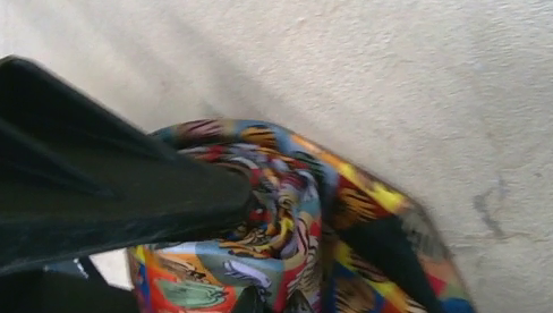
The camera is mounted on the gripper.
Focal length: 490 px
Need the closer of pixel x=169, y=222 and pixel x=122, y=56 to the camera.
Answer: pixel x=169, y=222
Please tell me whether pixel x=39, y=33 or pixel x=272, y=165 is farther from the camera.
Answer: pixel x=39, y=33
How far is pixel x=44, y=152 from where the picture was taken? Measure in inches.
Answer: 4.9
